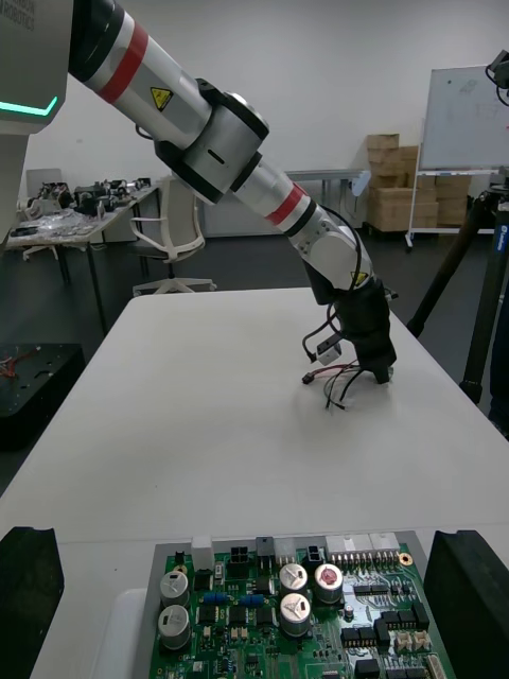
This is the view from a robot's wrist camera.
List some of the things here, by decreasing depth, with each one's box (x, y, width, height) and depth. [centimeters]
- cardboard box: [369, 174, 37, 14]; 466.6 cm
- cardboard box: [367, 199, 71, 33]; 460.7 cm
- cardboard box: [370, 160, 36, 16]; 454.5 cm
- cardboard box: [370, 187, 67, 18]; 450.4 cm
- cardboard box: [438, 198, 30, 27]; 450.0 cm
- cardboard box: [368, 149, 34, 14]; 449.2 cm
- cardboard box: [399, 145, 20, 24]; 447.9 cm
- cardboard box: [367, 134, 33, 17]; 444.1 cm
- cardboard box: [436, 176, 36, 25]; 440.4 cm
- whiteboard: [420, 67, 89, 103]; 408.4 cm
- white office chair: [130, 177, 86, 120]; 316.5 cm
- clear plastic bag: [12, 209, 87, 35]; 273.5 cm
- black tripod: [407, 170, 102, 234]; 100.9 cm
- green circuit board: [150, 552, 305, 127]; 24.0 cm

